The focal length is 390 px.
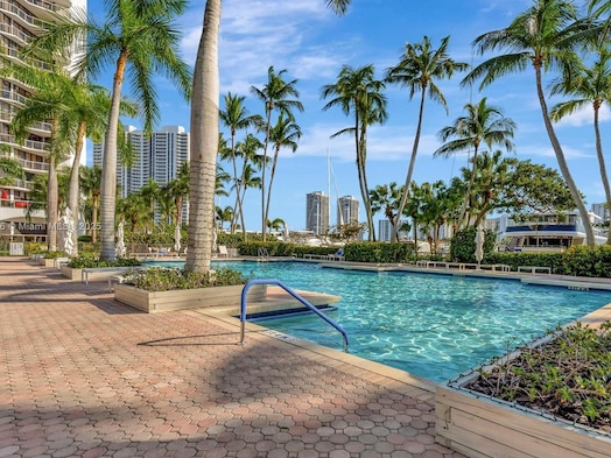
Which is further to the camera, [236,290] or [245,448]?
[236,290]

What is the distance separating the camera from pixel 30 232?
151ft

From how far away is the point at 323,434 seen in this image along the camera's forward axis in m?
3.01

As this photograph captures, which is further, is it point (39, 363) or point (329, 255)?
point (329, 255)

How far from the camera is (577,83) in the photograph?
17752 millimetres

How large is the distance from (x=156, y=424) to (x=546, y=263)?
17661 mm

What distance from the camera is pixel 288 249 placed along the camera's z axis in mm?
30332

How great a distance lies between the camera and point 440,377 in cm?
560

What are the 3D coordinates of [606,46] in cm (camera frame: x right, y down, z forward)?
(1312, -796, 1637)

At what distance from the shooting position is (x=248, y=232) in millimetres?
50976

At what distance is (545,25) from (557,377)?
18.9 metres

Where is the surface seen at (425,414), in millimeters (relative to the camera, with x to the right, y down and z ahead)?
(1009, 1561, 3259)

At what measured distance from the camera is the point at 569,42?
16.1 m

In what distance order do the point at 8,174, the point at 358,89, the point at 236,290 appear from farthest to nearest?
the point at 8,174
the point at 358,89
the point at 236,290

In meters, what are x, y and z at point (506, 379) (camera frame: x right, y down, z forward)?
(1.48, 1.10, 2.80)

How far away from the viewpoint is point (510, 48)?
692 inches

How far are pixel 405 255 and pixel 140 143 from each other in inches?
2617

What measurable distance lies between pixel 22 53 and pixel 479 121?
78.9 feet

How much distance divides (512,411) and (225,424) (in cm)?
214

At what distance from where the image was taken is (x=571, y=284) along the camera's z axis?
1403 centimetres

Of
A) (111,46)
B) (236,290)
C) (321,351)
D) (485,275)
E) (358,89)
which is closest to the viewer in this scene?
(321,351)

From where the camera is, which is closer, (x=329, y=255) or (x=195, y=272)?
(x=195, y=272)

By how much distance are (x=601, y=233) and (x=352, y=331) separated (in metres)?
45.6
